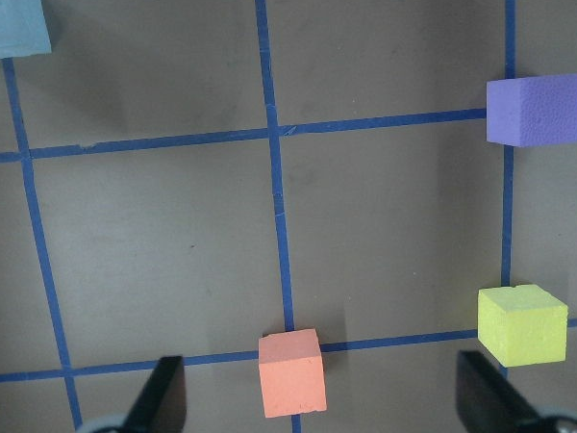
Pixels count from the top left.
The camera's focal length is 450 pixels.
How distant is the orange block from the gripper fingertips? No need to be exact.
approximately 29 cm

